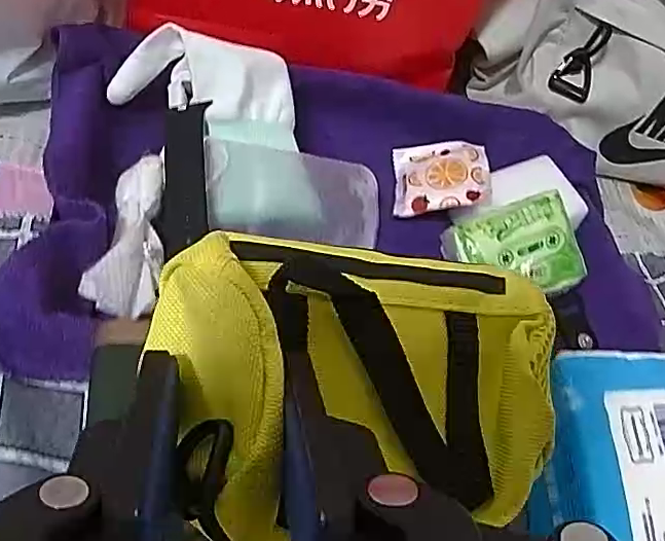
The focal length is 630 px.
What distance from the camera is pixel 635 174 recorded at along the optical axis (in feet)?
1.612

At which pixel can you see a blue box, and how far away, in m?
(633, 441), 0.266 m

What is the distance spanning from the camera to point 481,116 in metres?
0.432

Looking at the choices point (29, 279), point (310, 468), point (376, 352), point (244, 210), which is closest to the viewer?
point (310, 468)

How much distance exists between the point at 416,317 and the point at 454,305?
12 millimetres

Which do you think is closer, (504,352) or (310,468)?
(310,468)

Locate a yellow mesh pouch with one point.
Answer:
(389, 350)

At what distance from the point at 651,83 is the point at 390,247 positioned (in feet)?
0.840

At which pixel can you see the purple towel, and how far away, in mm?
(439, 135), 432 mm

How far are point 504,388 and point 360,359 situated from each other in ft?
0.145

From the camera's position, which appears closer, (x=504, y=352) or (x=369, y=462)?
(x=369, y=462)

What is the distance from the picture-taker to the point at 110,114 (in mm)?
340

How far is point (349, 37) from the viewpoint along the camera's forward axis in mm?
389

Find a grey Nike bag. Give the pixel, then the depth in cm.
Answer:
(633,71), 42.4 cm

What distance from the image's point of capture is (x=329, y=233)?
34.2 cm

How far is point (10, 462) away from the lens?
0.225m

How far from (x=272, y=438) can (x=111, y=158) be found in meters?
0.259

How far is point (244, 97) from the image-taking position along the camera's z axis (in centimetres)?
33.2

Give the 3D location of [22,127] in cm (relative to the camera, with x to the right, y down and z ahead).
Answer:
(-18.4, -8.4, 33.7)

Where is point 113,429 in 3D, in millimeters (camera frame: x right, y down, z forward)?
(-33, 26, 93)

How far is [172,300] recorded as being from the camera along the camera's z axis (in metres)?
0.124
